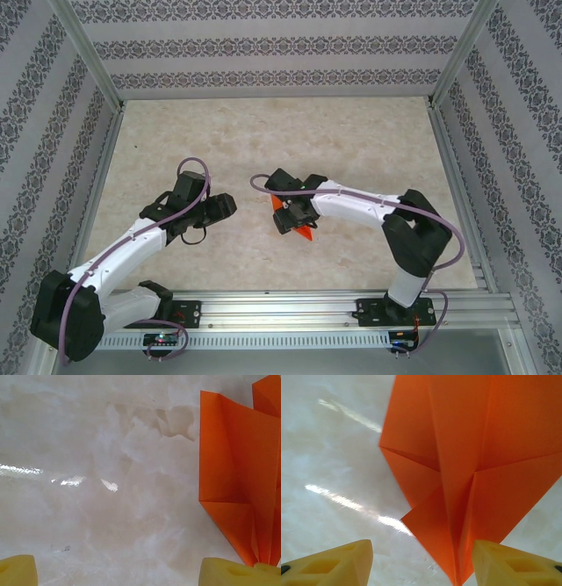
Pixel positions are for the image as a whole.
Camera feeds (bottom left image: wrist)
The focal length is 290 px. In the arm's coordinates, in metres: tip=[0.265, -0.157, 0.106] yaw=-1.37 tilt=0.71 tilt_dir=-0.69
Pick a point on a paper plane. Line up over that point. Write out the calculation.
Paper plane: at (251, 471)
Spot straight below the gripper: (31, 517)
Offset right in the picture ≈ 0.186 m
Offset up in the picture ≈ 0.025 m
Picture right, in the arm's axes = (cos(yaw), sin(yaw)) = (cos(-1.37), sin(-1.37)) = (0.199, -0.980)
Picture up, in the arm's axes = (-sin(yaw), cos(yaw)) = (0.980, 0.199)
Move = offset right · picture right + offset up · picture up = 0.186 · (0.199, -0.980) + 0.025 · (0.980, 0.199) = (0.062, -0.177) m
Goal = tip + move = (0.265, -0.157) + (0.062, -0.177) = (0.327, -0.334) m
Distance to move = √(0.062² + (-0.177)²) = 0.188 m
Lined up before moving (within 0.02 m)? 0.188 ≥ 0.02, so no
